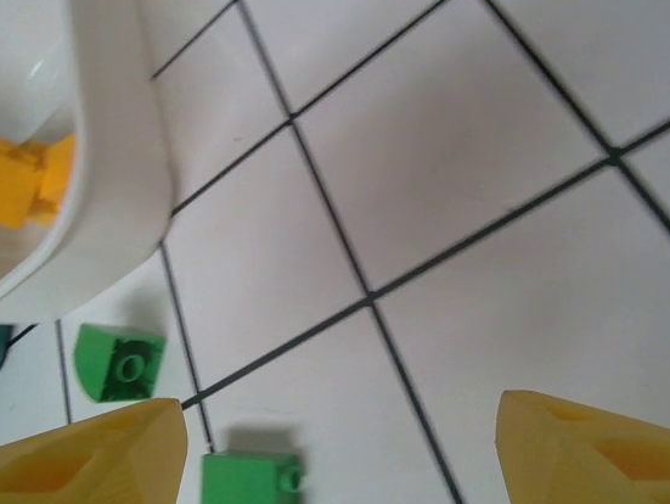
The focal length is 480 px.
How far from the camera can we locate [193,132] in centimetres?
27.0

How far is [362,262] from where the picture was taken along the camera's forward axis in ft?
0.65

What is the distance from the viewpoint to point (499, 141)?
18.0 centimetres

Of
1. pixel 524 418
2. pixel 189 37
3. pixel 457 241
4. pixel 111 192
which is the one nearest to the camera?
pixel 524 418

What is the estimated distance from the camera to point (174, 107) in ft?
0.93

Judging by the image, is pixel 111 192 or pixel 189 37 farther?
pixel 189 37

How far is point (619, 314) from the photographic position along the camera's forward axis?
0.15m

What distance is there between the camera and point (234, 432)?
21.4cm

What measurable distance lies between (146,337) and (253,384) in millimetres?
65

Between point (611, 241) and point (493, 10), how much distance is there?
10.5cm

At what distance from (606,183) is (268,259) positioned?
0.460 feet

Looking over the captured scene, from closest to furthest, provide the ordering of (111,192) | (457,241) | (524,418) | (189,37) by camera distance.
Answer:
(524,418) < (457,241) < (111,192) < (189,37)

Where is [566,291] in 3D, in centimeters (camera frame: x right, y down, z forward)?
(7.6, 1.3, 15.9)

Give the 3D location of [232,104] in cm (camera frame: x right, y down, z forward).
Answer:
(-5.6, -8.0, 25.9)

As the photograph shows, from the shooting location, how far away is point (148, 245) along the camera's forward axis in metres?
0.26

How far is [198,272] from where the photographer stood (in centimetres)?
24.5

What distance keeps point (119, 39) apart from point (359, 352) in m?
0.23

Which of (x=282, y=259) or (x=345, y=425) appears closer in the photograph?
(x=345, y=425)

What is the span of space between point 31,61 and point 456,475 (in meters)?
0.41

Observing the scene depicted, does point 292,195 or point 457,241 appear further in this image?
point 292,195

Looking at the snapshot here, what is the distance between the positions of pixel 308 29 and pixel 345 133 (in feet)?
0.22

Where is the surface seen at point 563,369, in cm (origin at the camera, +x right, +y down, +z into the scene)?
(7.3, 3.7, 15.4)

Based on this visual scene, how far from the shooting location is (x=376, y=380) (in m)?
0.18
